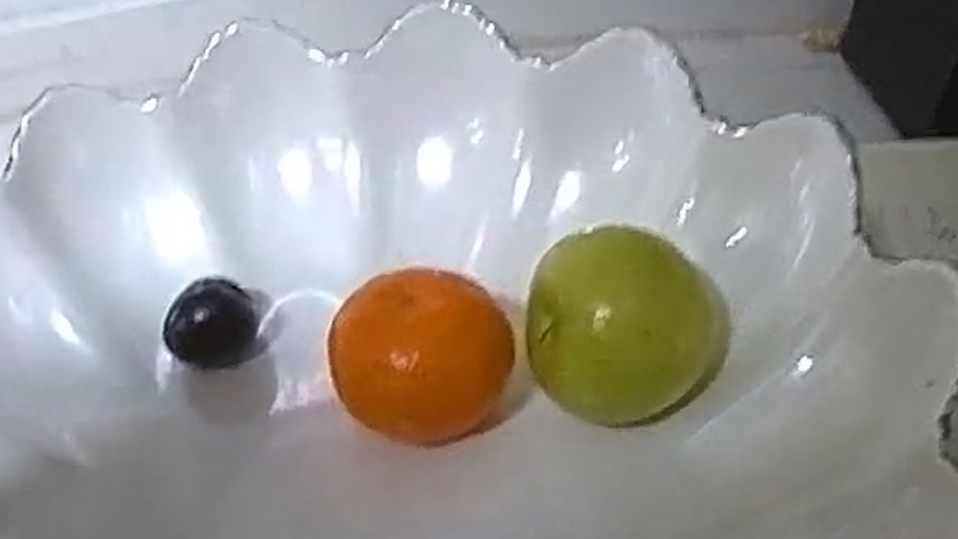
Q1. what sideways direction should the green fruit at column 625, row 332 move in to be centred in the image horizontally?
A1. left

Q2. Is the green fruit at column 625, row 332 under 2 centimeters across?
A2. no

